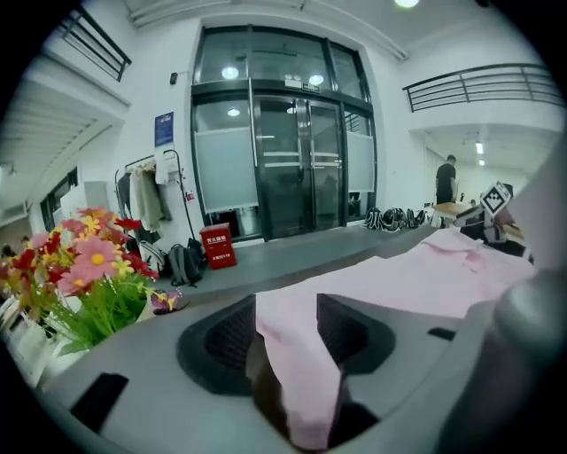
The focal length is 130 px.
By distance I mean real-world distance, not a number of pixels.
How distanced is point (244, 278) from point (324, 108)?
3.01 metres

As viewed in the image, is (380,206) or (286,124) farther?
(380,206)

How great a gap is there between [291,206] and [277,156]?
0.84 metres

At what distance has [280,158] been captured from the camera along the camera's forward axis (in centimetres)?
198.3

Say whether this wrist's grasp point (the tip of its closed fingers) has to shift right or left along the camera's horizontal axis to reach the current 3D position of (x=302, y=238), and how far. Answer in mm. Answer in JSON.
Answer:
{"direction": "right", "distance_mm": 292}

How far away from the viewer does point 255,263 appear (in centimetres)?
170.1

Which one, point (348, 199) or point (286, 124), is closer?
point (286, 124)

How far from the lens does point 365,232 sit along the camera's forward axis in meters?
2.35

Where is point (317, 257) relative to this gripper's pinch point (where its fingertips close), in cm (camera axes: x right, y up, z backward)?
(42.0, -33.2, -162.8)

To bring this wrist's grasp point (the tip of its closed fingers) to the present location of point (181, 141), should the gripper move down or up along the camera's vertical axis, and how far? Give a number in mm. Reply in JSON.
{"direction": "up", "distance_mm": 1181}

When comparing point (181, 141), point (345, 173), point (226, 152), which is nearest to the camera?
point (181, 141)

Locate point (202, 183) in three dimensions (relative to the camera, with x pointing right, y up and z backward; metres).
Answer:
(-1.281, 0.691, -1.815)

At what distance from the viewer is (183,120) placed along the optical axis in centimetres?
121.1

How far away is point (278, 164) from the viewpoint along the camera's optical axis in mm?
2008

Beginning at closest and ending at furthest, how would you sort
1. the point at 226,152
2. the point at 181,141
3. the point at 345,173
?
the point at 181,141 → the point at 226,152 → the point at 345,173

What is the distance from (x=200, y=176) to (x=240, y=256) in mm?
1380

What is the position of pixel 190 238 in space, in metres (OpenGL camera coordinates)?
(-1.220, -0.131, -1.497)

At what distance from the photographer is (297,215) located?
2.35 metres

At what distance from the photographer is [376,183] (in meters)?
2.58

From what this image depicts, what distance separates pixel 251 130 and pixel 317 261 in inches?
83.09

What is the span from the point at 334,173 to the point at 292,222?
3.950 feet

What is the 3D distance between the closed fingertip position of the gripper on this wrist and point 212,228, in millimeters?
1632

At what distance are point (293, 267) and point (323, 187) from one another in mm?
1553

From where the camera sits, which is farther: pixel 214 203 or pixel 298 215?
pixel 298 215

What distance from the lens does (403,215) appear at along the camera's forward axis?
2.26m

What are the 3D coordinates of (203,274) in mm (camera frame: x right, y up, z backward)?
(-1038, -578, -1489)

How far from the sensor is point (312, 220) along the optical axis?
8.084 ft
